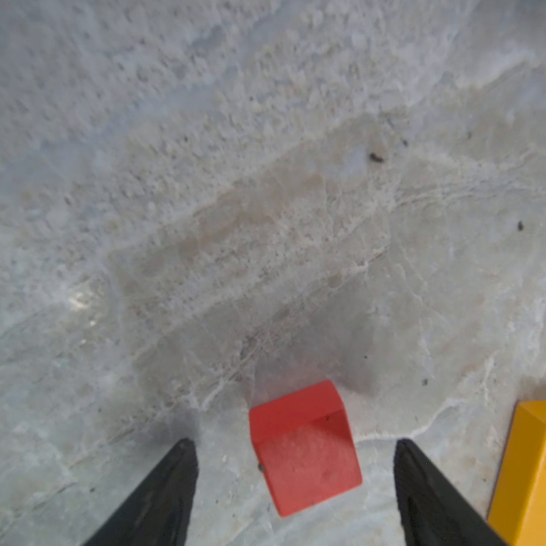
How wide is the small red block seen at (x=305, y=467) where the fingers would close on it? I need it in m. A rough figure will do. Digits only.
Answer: 0.03
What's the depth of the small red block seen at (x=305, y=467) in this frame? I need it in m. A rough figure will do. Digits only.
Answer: 0.09
